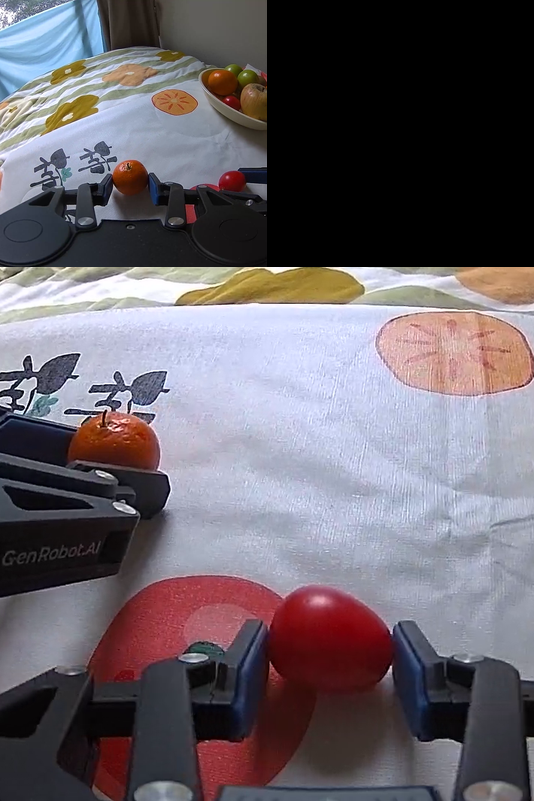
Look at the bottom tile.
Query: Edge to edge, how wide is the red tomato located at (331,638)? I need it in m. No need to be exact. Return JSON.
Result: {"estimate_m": 0.03}
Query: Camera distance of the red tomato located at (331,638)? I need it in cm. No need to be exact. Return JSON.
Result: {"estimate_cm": 13}
